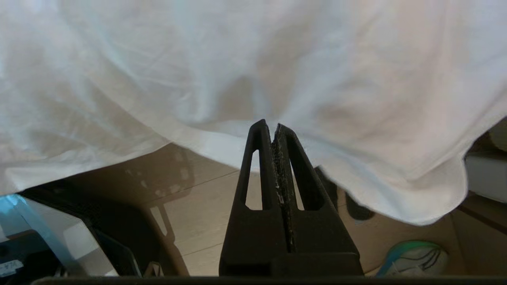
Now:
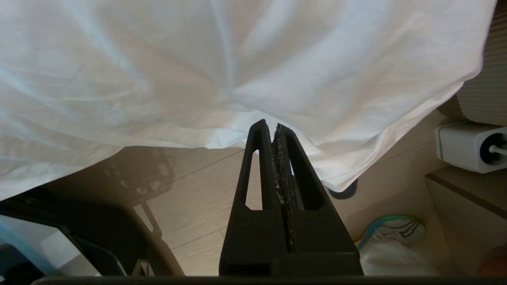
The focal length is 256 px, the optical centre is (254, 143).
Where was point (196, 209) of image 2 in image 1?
[212, 217]
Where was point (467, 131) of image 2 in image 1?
[496, 160]
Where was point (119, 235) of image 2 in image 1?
[135, 234]
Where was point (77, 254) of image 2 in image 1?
[96, 247]
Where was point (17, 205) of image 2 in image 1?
[47, 193]
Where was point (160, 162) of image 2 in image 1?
[182, 166]
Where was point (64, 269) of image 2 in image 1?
[81, 261]
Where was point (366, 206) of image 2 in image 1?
[385, 230]
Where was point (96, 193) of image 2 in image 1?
[116, 191]
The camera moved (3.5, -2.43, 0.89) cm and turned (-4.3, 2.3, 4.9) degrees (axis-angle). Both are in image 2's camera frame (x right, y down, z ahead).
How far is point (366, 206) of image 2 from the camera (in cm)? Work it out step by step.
Match in image 1: (385, 230)
Lens distortion: small
Without the rotation = (385, 230) rotated by (4.3, -2.3, -4.9) degrees = (376, 197)
Disparity in x = 376 − 366 = 10 px
Pixels from centre = 376 − 254 = 122 px
Depth = (focal length × move right − pixels from centre × move ahead) / disparity = (256 × 3.5 − 122 × 0.89) / 10 = (896 − 108.58) / 10 = 787.42 / 10 = 78.7 cm
